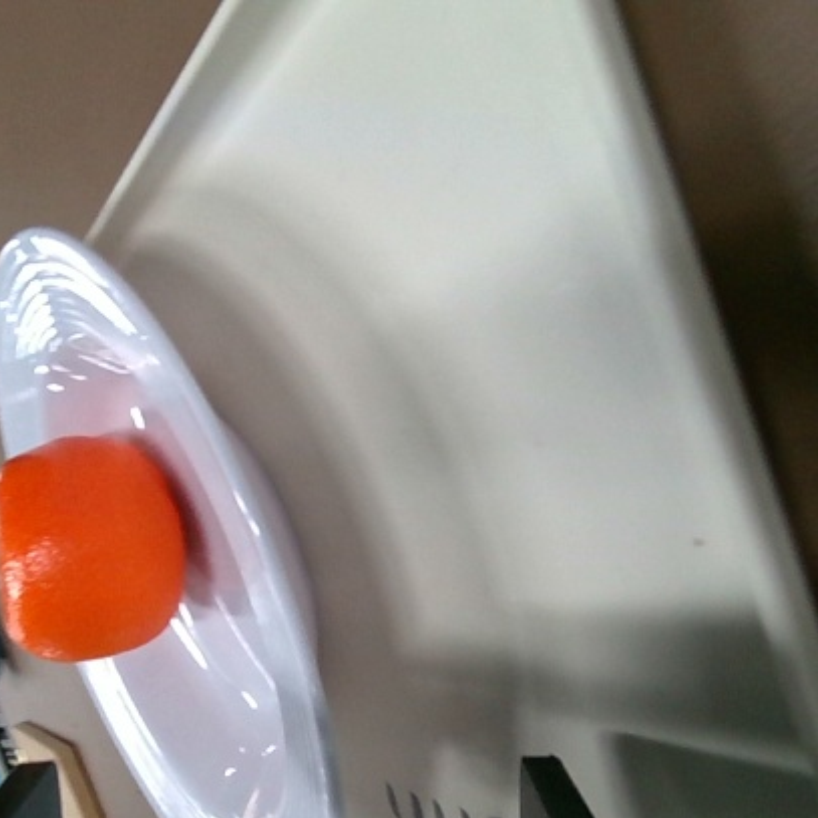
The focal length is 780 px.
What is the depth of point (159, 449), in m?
0.26
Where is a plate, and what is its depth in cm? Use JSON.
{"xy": [212, 712], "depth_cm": 29.3}
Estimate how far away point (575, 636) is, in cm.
14.2
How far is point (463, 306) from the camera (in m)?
0.14
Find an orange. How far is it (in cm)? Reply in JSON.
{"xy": [87, 523], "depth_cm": 23.9}
